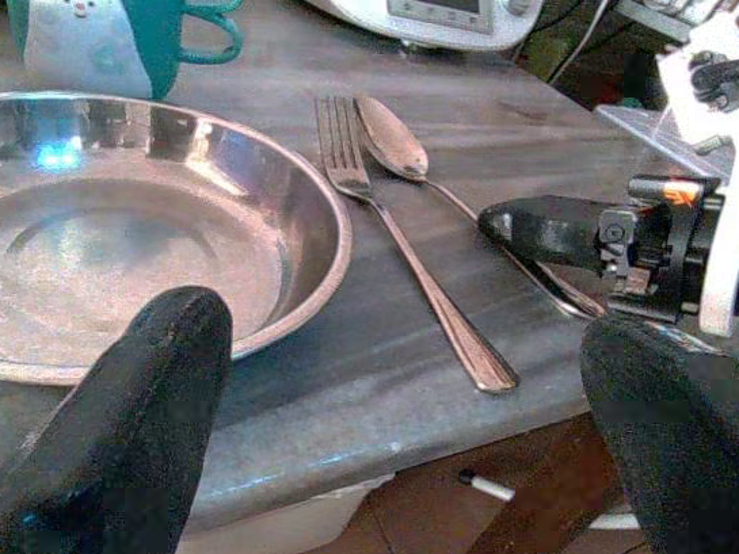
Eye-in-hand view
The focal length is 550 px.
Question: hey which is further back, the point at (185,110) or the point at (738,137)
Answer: the point at (185,110)

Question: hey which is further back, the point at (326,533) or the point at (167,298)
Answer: the point at (326,533)

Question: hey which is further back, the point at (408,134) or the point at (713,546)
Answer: the point at (408,134)

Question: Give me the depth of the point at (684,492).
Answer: ~7.1 centimeters

